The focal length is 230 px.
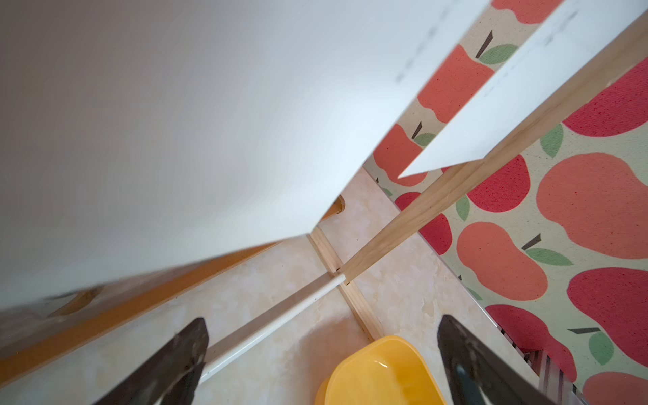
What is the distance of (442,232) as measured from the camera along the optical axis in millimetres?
613

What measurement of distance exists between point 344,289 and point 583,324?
49.3 centimetres

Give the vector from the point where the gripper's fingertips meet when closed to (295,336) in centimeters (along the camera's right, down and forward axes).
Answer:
(-3.5, 13.5, 23.0)

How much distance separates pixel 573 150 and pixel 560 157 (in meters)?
0.020

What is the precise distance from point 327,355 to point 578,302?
1.690 ft

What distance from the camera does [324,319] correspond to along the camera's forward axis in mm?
356

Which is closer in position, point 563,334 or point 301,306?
point 301,306

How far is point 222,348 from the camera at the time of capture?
28.4cm

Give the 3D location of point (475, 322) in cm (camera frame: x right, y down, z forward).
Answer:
(32.8, 24.6, 47.8)

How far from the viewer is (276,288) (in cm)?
35.5

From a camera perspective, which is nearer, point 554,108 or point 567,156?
point 554,108

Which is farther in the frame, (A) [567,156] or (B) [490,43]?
(B) [490,43]

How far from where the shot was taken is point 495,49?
0.454 metres

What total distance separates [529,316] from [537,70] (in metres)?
0.645

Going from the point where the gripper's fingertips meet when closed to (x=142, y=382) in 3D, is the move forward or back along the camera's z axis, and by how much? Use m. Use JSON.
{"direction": "back", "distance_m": 0.032}

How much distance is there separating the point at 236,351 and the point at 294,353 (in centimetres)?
7.8

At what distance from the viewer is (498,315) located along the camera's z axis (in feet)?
1.830

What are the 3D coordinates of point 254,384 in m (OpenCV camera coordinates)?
(-0.079, 0.212, 0.276)

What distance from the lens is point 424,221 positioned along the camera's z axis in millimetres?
254

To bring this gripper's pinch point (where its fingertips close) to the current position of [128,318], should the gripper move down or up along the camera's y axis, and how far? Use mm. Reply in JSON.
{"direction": "down", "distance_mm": 72}

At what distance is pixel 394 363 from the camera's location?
33.3 centimetres

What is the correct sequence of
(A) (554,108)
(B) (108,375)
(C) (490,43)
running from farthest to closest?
(C) (490,43)
(B) (108,375)
(A) (554,108)

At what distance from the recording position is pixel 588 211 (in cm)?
41.0

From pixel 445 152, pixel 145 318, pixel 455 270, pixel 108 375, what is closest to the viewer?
pixel 445 152

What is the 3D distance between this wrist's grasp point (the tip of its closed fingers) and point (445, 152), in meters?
0.097

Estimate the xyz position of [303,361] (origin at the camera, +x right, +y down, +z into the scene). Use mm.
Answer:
(-23, 208, 310)

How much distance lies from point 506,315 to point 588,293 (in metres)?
0.160
